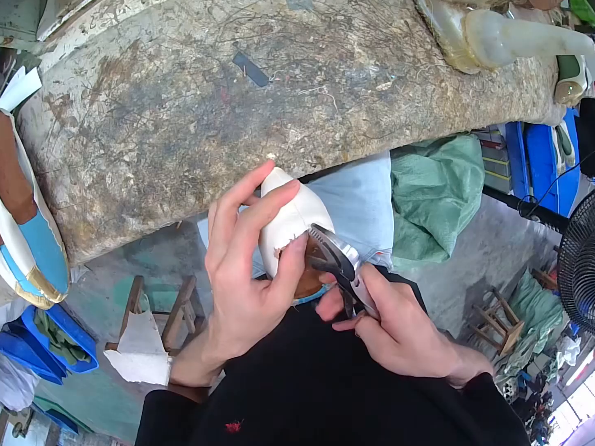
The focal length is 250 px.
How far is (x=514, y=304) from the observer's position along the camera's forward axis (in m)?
1.789

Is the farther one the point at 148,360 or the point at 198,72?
the point at 148,360

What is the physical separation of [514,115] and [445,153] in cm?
43.2

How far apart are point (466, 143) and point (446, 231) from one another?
0.302 metres

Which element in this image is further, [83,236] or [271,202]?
[83,236]

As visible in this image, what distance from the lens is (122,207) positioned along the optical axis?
220 millimetres

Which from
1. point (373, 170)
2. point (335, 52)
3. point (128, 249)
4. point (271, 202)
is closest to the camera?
point (271, 202)

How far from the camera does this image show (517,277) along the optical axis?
167.4cm

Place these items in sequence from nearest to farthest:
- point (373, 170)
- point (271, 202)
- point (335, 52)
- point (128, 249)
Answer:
point (271, 202) < point (335, 52) < point (373, 170) < point (128, 249)

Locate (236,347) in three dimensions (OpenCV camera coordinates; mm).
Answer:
(-59, 122, 220)

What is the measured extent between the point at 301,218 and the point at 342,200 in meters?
0.271

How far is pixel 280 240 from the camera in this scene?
0.188 meters

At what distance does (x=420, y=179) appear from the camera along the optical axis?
2.388 ft

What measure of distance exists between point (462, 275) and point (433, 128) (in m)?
1.540

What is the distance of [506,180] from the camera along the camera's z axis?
2.938 ft

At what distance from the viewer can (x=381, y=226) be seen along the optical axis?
45.3 cm

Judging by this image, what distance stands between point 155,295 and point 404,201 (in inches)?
46.68

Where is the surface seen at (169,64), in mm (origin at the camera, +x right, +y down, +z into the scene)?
(-118, -147, 178)

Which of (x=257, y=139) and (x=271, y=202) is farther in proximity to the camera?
(x=257, y=139)

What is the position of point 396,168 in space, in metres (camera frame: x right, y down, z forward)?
(0.307, -0.167, 0.724)

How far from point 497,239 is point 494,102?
1.589 meters

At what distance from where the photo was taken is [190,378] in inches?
11.65

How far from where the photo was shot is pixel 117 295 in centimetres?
103.9
